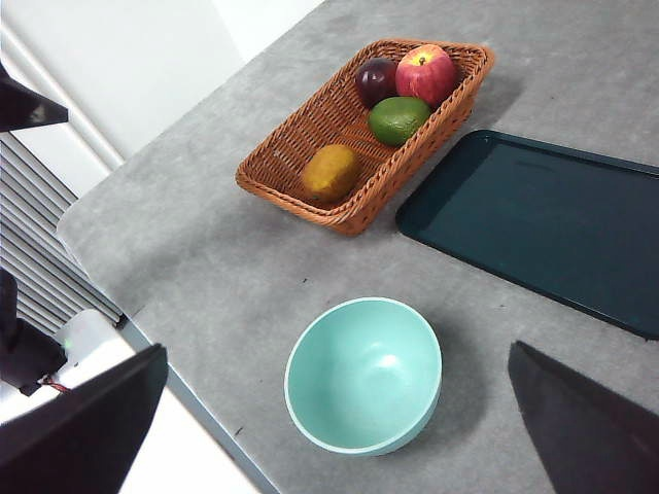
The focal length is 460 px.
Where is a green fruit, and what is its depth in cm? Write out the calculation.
Pixel: (399, 119)
Opposite edges: (376, 138), (416, 98)
Span in the image = sqrt((416 - 376)^2 + (138 - 98)^2) = 57 px
Real span: about 6.2 cm
Distance = focal length * real span / span in the image = 460 * 6.2 / 57 = 50.0 cm
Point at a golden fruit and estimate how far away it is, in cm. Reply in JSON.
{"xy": [330, 173], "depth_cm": 50.4}
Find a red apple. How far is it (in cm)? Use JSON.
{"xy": [426, 73], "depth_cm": 51.8}
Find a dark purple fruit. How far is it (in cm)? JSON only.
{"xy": [375, 80], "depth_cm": 55.7}
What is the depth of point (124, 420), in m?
0.102
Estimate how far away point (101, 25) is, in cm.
126.4
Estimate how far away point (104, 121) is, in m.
1.379
